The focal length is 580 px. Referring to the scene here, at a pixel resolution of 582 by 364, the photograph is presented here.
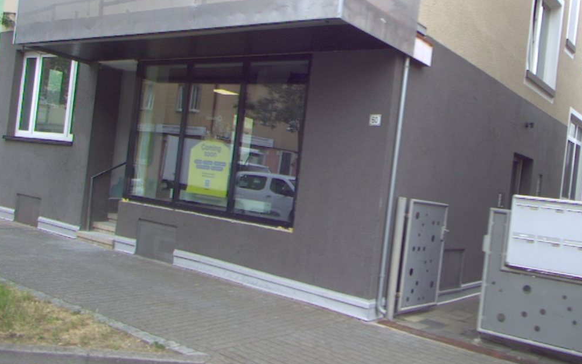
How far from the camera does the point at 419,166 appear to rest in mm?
7021

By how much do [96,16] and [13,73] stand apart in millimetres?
5122

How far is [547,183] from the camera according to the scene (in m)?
11.1

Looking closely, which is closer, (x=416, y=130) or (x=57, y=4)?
(x=416, y=130)

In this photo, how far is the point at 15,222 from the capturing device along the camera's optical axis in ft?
38.8

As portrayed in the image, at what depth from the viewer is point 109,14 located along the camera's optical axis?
7929mm

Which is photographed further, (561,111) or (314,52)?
(561,111)

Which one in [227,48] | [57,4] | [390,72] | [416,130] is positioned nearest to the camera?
[390,72]

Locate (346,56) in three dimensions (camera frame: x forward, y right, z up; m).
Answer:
(6.90, 0.68, 1.44)

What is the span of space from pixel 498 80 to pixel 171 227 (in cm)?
544

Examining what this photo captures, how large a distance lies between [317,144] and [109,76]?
198 inches

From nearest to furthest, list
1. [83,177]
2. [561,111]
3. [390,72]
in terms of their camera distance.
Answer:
[390,72] → [83,177] → [561,111]

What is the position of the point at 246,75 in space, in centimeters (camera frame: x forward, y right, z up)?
(800, -57, 138)

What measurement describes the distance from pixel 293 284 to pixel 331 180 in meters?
1.35

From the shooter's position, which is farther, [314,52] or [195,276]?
[195,276]

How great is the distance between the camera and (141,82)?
9.60 m

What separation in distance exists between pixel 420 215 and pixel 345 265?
119 centimetres

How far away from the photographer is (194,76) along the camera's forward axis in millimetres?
8936

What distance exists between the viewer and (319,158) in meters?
7.08

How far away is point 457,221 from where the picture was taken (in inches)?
315

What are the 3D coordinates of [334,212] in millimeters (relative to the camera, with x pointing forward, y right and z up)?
(6886, 531, -349)

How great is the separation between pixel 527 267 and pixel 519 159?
17.1 feet

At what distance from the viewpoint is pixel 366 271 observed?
21.3 ft
